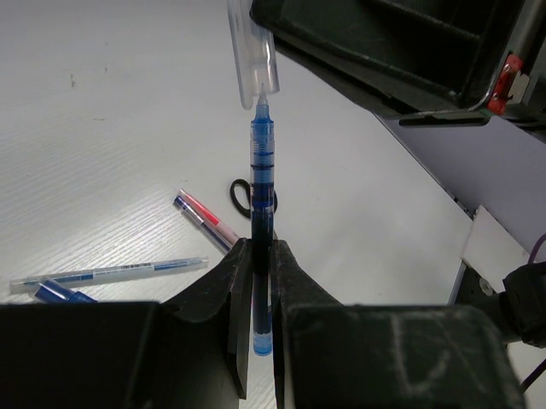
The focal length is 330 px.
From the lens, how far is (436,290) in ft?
1.563

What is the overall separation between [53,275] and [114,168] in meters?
0.118

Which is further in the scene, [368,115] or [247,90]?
[368,115]

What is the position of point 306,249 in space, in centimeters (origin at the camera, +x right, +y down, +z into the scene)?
(3.7, 4.7, 39.6)

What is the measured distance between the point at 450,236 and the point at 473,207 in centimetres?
17.3

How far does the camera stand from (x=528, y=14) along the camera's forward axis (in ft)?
0.366

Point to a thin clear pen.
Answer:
(112,273)

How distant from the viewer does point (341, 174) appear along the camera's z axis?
503mm

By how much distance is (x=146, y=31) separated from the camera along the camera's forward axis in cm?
44.7

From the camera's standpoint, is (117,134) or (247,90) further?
(117,134)

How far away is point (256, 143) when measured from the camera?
0.134m

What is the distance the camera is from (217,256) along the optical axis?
33.5 cm

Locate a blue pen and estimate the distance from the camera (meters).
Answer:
[262,188], 0.136 meters

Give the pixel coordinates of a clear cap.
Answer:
(253, 69)

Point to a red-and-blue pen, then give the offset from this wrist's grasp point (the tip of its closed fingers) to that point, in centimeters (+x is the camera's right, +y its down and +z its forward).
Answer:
(206, 220), offset (-6.5, -0.5, 19.6)

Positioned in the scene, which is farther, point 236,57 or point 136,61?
point 136,61

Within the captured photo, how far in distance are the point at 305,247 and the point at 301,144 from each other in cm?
17.0

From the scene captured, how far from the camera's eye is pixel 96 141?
331mm

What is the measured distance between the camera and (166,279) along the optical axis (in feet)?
0.979

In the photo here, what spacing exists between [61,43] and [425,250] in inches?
21.65

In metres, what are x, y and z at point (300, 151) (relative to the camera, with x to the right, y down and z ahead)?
(0.037, -0.084, 0.482)
